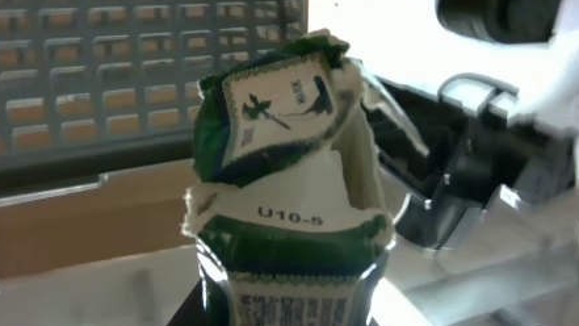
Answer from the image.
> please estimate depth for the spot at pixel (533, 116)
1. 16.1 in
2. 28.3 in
1. 16.1 in
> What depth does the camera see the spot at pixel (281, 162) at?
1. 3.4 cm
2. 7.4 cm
2. 7.4 cm
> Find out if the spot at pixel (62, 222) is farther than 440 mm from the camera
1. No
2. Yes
2. Yes
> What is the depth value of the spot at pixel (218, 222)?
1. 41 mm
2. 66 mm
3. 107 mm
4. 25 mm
2. 66 mm
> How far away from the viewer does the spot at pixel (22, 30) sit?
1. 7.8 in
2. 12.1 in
2. 12.1 in
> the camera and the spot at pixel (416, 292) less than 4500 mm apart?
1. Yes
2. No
1. Yes
